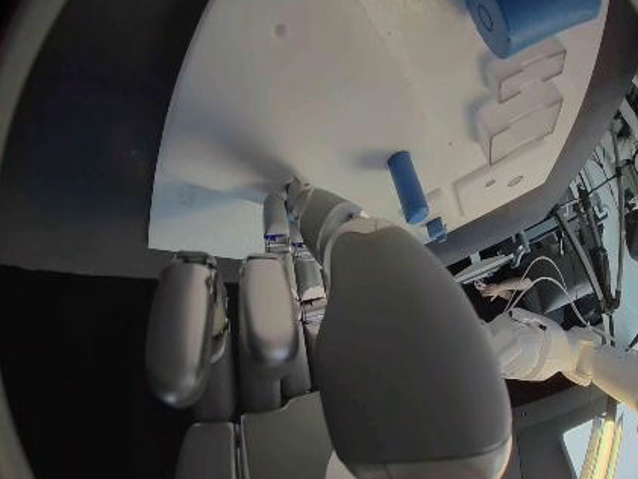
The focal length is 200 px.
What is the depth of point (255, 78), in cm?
7.0
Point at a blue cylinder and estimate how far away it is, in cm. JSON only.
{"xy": [406, 182], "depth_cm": 12.1}
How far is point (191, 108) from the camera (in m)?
0.068
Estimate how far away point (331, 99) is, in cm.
9.0
